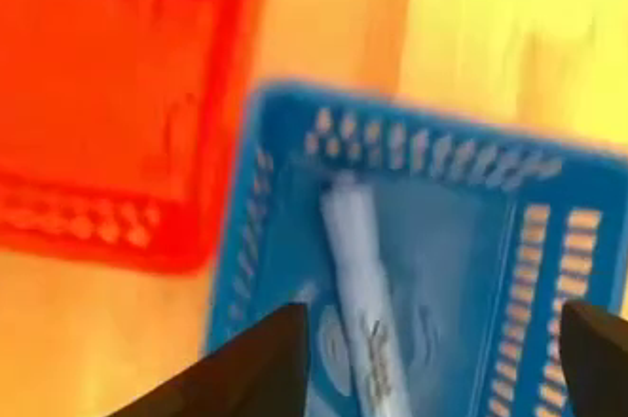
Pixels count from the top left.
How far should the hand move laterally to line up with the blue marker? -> left by 1.5 centimetres
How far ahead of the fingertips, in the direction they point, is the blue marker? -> roughly 8.3 centimetres
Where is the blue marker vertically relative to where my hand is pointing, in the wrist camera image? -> down by 5.5 centimetres
